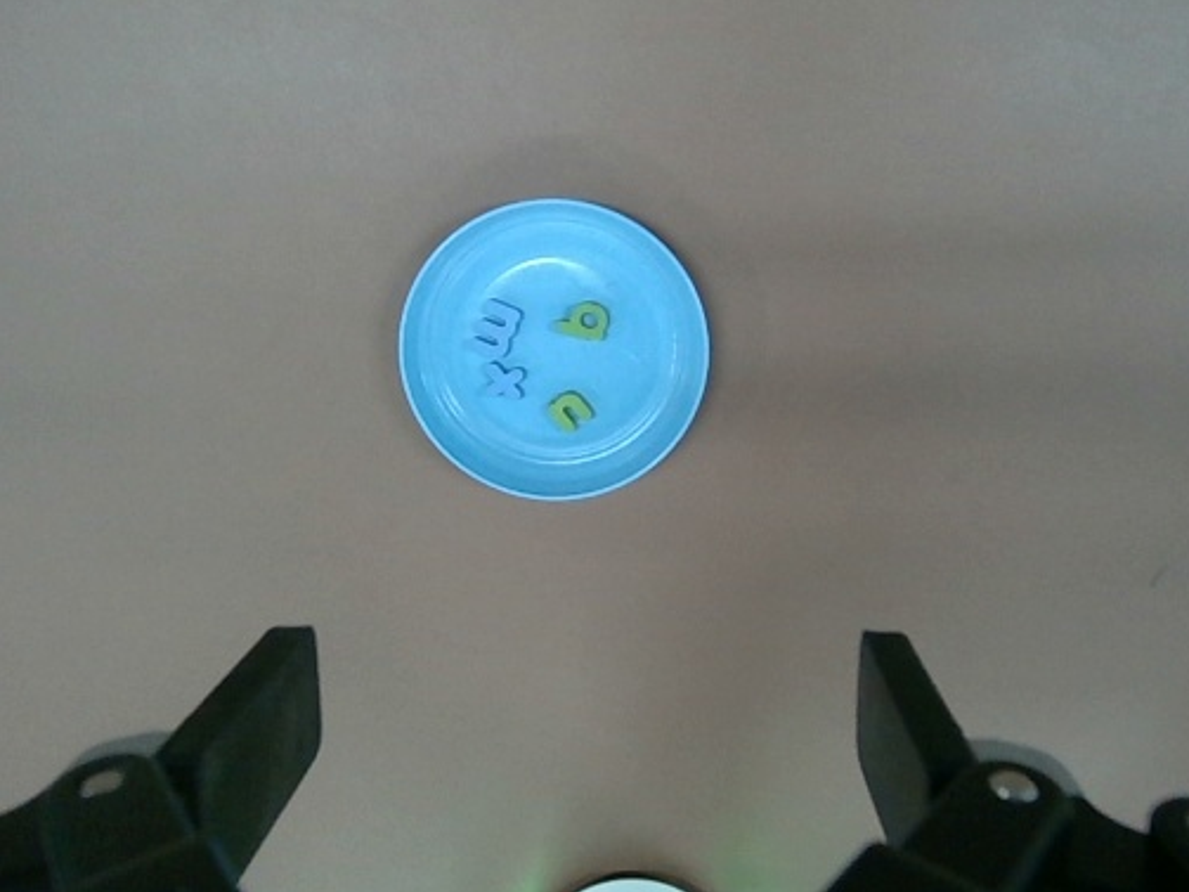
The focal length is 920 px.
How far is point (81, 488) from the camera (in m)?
0.630
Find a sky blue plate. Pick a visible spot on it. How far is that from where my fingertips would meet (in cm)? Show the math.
Where the fingertips would meet: pixel (588, 683), depth ≈ 16.4 cm
Sky blue plate: pixel (556, 351), depth ≈ 61.1 cm
Forward = object depth - fingertip depth = 61.1 - 16.4 = 44.7 cm
Right of the fingertips ≈ -4.9 cm
Down from the fingertips ≈ -5.3 cm
Total distance = sqrt(forward^2 + right^2 + down^2) = sqrt(44.7^2 + (-4.9)^2 + (-5.3)^2) = 45.3 cm
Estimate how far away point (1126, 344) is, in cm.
62.5
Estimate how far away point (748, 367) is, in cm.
62.2
